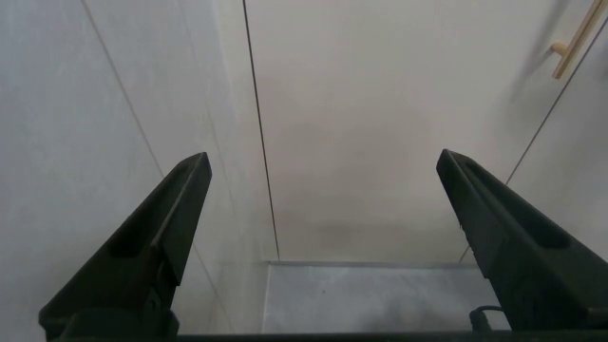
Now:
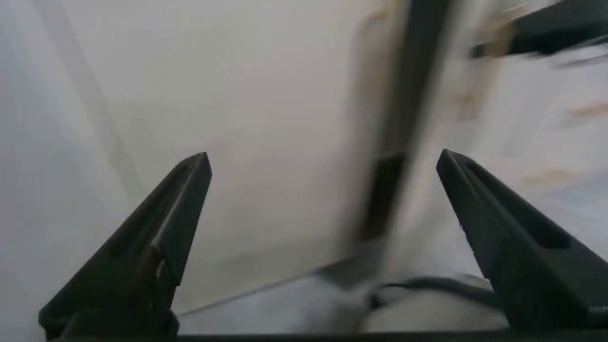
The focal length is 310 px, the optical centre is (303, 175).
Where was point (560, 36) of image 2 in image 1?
out of view
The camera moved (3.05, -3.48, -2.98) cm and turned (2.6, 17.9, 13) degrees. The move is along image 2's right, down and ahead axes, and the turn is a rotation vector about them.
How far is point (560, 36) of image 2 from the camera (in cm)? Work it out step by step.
In image 1: out of view, so can't triangulate
Depth ≈ 35.2 cm
